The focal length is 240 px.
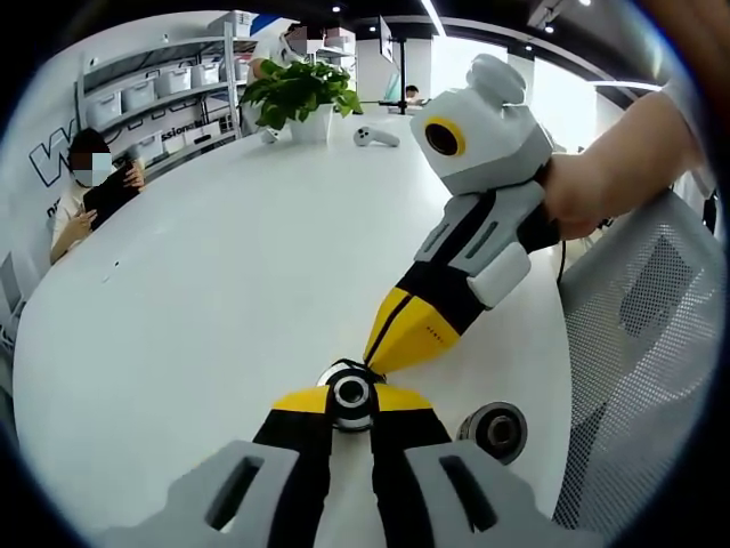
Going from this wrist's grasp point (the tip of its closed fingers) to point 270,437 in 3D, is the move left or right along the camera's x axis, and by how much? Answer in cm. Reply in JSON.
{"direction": "left", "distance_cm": 3.5}

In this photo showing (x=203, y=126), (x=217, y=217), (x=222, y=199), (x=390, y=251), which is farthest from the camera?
(x=203, y=126)

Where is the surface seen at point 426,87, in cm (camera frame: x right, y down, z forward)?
(128.9, -384.9, 363.8)

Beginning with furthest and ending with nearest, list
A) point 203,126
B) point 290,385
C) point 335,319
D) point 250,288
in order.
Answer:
point 203,126, point 250,288, point 335,319, point 290,385

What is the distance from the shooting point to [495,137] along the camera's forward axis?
9.0 cm

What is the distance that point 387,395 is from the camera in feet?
0.32

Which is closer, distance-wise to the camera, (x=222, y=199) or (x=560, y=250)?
(x=560, y=250)

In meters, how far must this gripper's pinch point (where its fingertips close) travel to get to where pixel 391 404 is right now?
0.03

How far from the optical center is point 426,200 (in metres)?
0.34

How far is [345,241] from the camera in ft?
0.84

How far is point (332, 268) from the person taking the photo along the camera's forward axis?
0.22 metres

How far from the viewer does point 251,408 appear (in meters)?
0.13

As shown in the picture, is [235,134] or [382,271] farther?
[235,134]

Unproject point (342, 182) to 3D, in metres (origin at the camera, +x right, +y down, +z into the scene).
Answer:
(-0.033, -0.162, 0.385)

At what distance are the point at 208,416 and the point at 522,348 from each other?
0.24 meters

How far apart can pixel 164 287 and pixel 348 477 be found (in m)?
0.26

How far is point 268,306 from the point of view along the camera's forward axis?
19.0 cm

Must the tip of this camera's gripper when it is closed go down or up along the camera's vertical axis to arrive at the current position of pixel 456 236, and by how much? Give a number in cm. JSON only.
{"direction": "up", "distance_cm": 8.3}

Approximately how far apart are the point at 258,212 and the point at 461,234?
0.28 meters

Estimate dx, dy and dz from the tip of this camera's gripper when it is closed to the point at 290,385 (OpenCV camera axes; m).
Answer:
(-0.050, 0.011, 0.026)

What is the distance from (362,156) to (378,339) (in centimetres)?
48.7

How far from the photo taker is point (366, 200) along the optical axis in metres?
0.33

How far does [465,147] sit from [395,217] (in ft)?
0.61

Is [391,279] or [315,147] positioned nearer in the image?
[391,279]

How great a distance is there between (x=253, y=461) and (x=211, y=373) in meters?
0.12

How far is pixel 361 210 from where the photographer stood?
0.31m

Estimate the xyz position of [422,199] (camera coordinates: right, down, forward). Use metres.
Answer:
(0.089, -0.116, 0.337)
